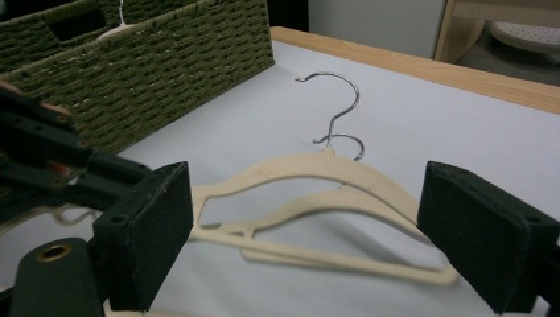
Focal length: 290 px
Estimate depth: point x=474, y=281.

7.6 cm

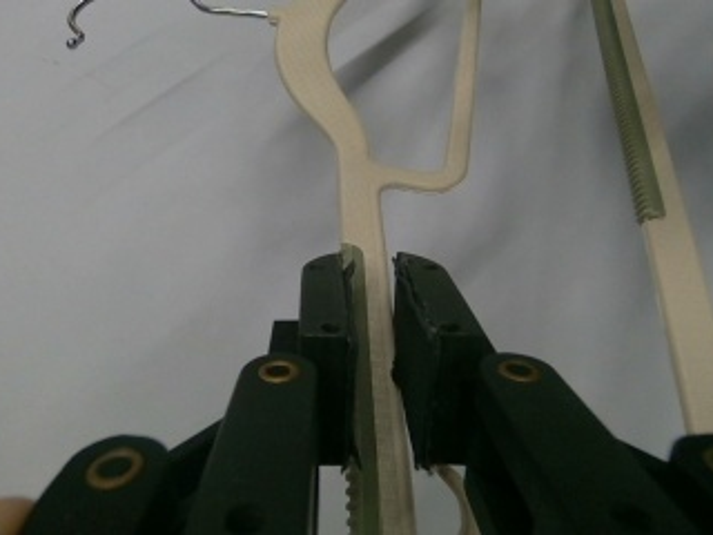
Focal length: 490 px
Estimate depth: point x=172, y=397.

16.1 cm

